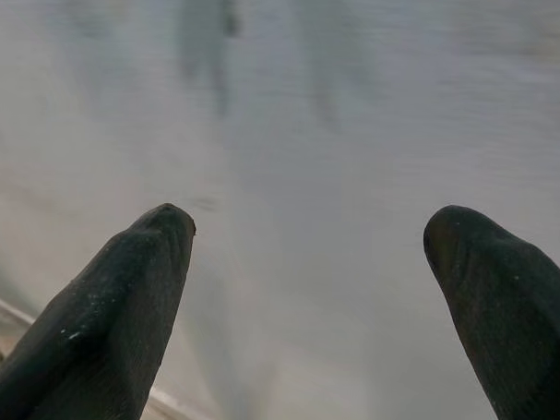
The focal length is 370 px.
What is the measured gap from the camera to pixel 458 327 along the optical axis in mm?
87

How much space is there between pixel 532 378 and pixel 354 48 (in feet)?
0.51

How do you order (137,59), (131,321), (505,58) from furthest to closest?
(137,59), (505,58), (131,321)

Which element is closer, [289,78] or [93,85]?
[289,78]

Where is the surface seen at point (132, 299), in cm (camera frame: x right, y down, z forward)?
(-2.6, 1.6, 6.5)

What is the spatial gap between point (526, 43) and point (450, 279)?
0.11 metres

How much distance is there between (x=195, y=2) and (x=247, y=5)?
0.111 feet

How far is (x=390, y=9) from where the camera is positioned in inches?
6.20

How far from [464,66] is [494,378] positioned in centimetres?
13.2

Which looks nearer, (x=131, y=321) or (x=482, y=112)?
(x=131, y=321)

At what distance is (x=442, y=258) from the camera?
3.65 inches

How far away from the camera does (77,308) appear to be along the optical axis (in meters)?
0.06

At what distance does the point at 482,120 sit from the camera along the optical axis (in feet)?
0.55

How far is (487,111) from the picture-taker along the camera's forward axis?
6.42 inches

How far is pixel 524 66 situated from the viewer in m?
0.15

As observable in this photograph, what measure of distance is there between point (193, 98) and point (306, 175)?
0.299 feet

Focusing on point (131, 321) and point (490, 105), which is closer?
point (131, 321)

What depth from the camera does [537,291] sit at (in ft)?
0.21

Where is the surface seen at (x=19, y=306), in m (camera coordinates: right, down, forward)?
(-0.770, 0.286, 1.102)

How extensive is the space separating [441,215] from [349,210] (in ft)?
0.47

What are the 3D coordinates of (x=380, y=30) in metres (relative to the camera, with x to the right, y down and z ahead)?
(0.046, -0.081, 0.165)

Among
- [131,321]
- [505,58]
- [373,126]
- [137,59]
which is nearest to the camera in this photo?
[131,321]

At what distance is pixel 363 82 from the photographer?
183mm
